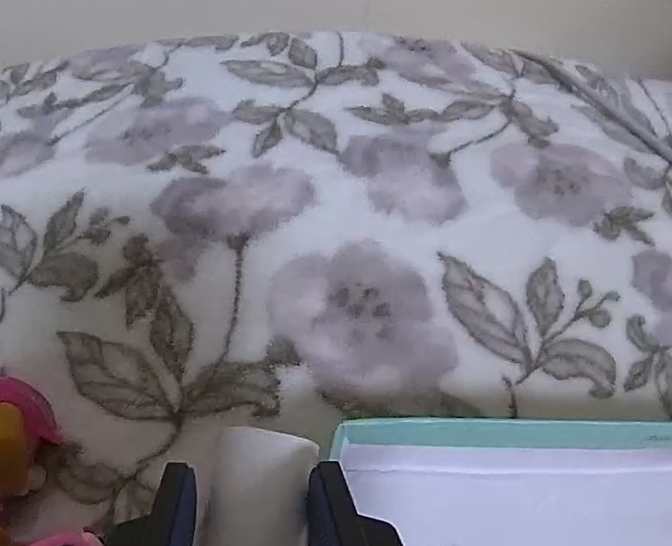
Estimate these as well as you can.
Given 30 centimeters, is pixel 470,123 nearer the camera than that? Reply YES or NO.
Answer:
YES.
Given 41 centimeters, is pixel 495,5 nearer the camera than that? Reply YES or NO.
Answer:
YES.
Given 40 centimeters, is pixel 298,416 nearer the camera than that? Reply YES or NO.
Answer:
YES.
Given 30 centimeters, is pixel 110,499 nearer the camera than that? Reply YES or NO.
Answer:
YES.
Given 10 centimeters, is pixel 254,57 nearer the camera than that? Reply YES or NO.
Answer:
NO.
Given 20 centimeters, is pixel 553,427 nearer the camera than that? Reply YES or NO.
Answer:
YES.
